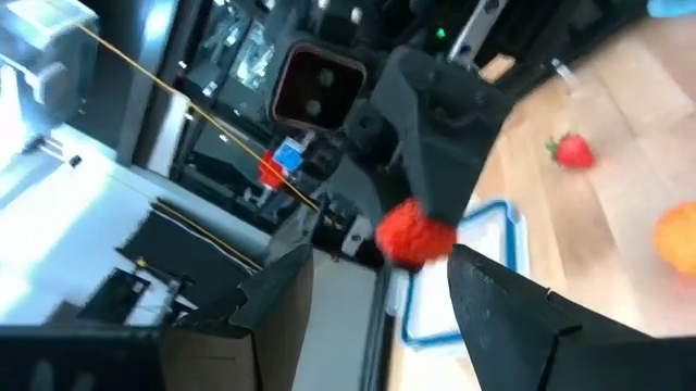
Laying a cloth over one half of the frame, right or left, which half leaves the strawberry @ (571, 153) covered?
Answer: right
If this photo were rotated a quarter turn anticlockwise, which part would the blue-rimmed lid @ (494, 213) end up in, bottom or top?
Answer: top
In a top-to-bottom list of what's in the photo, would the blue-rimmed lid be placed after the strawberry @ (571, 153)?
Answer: yes
